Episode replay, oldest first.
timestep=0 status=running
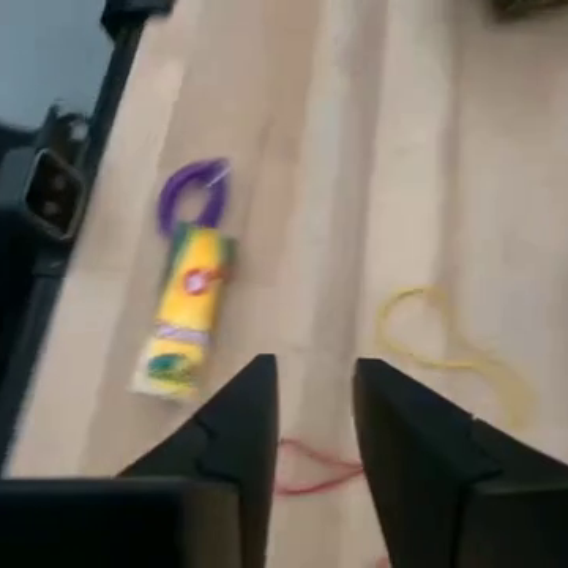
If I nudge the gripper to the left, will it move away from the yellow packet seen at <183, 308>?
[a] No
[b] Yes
a
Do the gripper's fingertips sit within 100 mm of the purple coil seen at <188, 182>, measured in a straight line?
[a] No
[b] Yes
a
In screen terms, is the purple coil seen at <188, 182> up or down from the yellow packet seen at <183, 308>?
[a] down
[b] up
b
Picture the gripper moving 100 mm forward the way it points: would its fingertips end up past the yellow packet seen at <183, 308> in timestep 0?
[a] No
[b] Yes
a
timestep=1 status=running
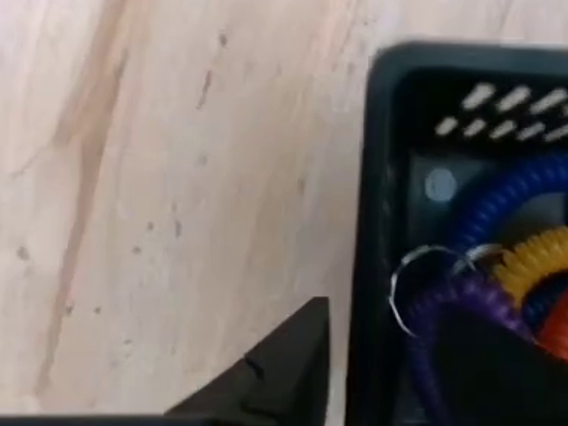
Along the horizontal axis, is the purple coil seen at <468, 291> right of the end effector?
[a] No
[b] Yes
b
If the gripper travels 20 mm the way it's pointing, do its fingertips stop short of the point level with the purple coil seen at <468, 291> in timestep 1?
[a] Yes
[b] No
b
